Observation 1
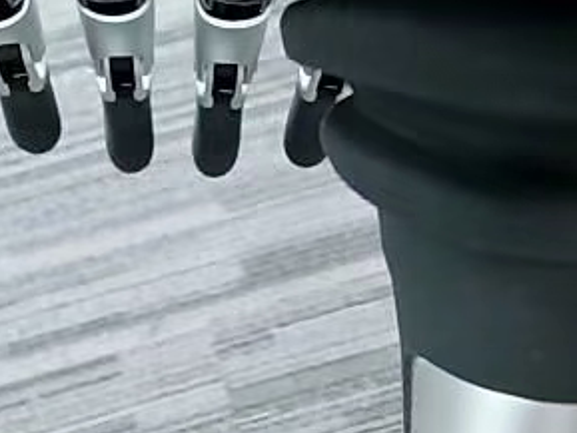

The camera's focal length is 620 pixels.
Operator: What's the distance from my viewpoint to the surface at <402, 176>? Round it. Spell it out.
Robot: Seven centimetres.
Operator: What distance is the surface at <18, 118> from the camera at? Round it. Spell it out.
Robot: Sixteen centimetres.
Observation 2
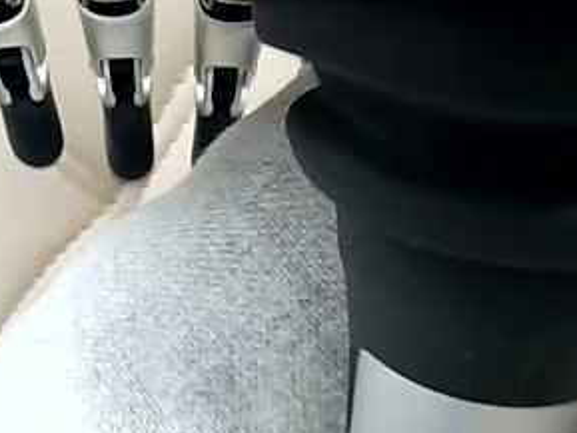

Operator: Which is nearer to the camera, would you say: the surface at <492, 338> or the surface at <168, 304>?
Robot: The surface at <492, 338>.
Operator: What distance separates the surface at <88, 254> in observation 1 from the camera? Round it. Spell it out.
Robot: Fifty-eight centimetres.
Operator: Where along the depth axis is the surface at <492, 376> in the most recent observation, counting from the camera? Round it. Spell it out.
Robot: Seven centimetres.
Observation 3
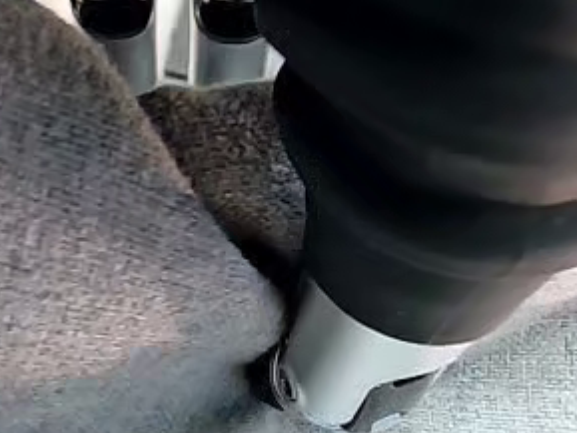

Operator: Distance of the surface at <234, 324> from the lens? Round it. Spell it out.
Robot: Eight centimetres.
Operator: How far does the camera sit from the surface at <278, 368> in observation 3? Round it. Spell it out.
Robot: Ten centimetres.
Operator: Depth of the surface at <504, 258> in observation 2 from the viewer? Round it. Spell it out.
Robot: Six centimetres.
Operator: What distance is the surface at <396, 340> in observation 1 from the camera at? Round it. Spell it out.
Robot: Sixty centimetres.
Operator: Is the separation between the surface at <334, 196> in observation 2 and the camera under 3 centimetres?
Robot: Nope.
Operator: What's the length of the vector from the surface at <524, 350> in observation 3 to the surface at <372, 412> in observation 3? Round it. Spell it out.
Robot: Four centimetres.
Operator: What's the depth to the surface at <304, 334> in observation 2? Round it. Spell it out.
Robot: Ten centimetres.
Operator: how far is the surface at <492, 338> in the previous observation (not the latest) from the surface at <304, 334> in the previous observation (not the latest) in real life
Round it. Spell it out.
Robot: Four centimetres.
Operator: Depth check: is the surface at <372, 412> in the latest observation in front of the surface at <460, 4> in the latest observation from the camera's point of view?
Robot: Nope.
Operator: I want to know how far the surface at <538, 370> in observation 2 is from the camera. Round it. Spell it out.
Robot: Seven centimetres.
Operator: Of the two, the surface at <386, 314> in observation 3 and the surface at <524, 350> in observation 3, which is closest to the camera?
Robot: The surface at <386, 314> in observation 3.
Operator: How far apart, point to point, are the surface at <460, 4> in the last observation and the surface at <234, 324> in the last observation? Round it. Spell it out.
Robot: Five centimetres.
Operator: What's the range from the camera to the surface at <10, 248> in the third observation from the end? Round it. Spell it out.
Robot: Fifty-eight centimetres.
